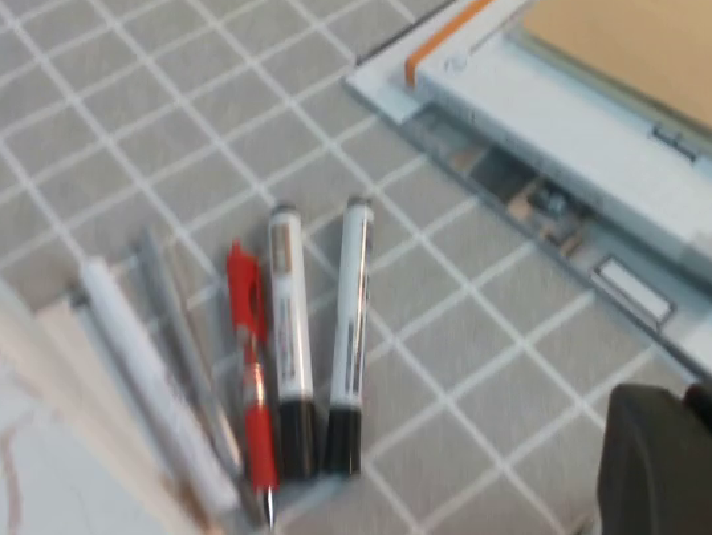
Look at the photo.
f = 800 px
Q: Looking at this photo, what's the depth of the red pen at (x=251, y=372)?
A. 8 in B. 26 in C. 47 in D. 14 in
A: D
Q: How far is it from the surface at (x=615, y=493) over to the red pen at (x=251, y=372)?
A. 11 in B. 5 in C. 20 in D. 40 in
A: A
Q: Estimate how far from the lens the surface at (x=496, y=173) is.
A. 17 in B. 4 in C. 9 in
A: A
Q: What is the depth value of the surface at (x=267, y=159)?
A. 69 in B. 34 in C. 17 in D. 9 in
A: C
Q: Would you say the surface at (x=630, y=336) sits under 10 in away from the camera?
A. No B. Yes
A: A
Q: What's the z-distance of the surface at (x=615, y=493) from the camera?
A. 17 in B. 9 in C. 4 in D. 2 in
A: C
